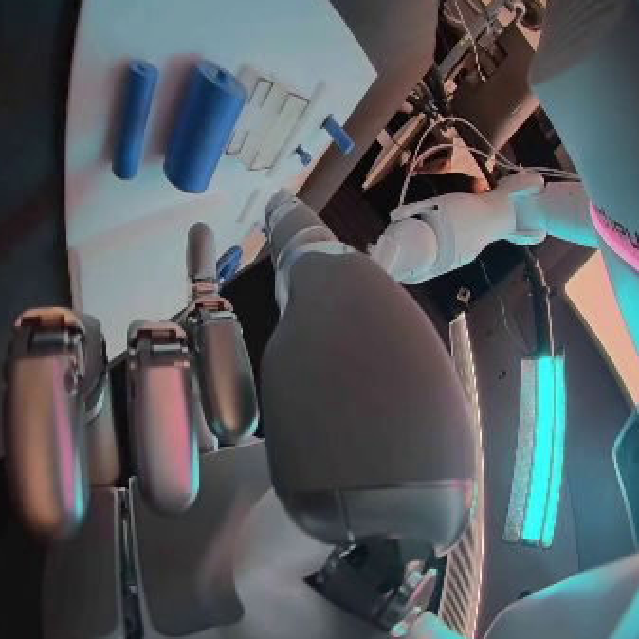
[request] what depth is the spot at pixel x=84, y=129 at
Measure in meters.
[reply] Estimated at 0.069 meters.
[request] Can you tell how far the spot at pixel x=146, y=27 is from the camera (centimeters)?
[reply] I'd say 6.2 centimeters.
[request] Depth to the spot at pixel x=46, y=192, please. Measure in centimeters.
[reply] Depth: 7.1 centimeters.
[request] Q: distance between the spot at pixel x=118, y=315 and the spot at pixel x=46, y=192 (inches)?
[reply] 6.7 inches or so.
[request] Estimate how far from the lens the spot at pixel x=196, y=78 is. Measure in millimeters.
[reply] Its depth is about 92 millimeters.
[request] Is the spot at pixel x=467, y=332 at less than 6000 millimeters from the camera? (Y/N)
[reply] Y
